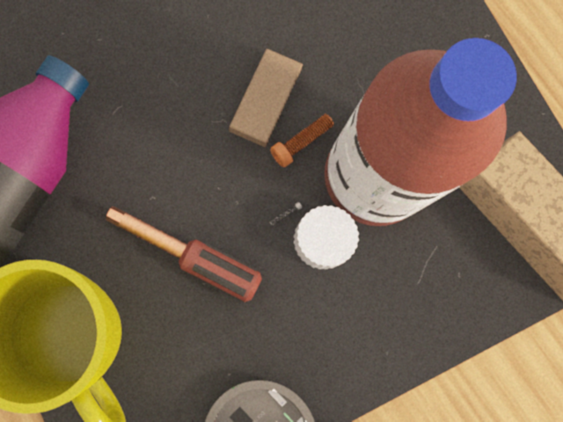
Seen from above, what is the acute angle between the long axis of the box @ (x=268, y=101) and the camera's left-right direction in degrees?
About 66 degrees

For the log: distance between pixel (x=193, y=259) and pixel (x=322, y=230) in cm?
About 8.1 centimeters

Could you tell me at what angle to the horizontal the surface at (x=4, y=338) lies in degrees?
About 85 degrees

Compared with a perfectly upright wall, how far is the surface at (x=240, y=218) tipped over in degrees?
About 90 degrees

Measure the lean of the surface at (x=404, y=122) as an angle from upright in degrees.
About 31 degrees

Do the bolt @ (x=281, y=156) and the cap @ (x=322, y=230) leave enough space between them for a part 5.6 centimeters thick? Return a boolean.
False

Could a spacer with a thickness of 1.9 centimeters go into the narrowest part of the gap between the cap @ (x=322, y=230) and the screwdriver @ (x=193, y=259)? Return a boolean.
True

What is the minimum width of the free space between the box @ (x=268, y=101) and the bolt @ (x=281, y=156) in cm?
About 0.4 centimeters

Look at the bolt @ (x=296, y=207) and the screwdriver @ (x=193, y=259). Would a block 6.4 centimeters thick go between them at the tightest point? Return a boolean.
False

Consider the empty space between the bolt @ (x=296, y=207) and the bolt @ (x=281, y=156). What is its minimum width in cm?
About 2.4 centimeters

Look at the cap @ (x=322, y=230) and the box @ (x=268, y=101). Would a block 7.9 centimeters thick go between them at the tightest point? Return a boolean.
False

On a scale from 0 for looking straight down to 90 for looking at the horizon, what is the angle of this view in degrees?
About 11 degrees

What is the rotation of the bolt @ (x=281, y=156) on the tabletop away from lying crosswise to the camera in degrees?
About 38 degrees

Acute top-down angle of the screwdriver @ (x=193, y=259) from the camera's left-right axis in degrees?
About 27 degrees

